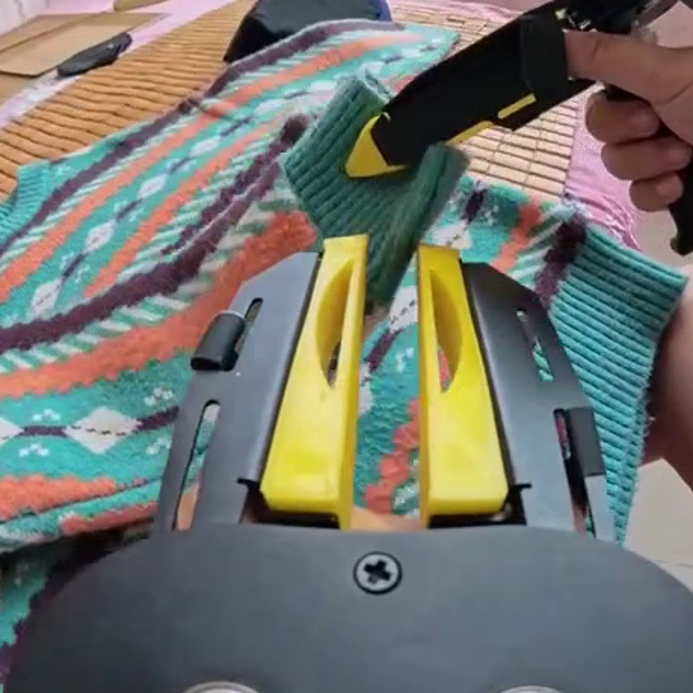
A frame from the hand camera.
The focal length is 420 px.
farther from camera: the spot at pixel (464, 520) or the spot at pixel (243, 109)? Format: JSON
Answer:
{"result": "spot at pixel (243, 109)"}
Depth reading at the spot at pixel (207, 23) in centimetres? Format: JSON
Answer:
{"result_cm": 75.4}
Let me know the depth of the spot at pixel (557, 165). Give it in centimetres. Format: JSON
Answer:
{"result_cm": 39.7}
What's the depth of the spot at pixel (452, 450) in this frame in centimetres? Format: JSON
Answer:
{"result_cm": 7.3}
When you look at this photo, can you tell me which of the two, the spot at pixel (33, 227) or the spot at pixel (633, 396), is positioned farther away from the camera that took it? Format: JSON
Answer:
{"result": "spot at pixel (33, 227)"}
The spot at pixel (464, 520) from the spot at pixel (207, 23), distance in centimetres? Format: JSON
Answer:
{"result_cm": 107.2}
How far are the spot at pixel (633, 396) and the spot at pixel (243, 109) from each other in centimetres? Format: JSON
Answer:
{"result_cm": 50.4}
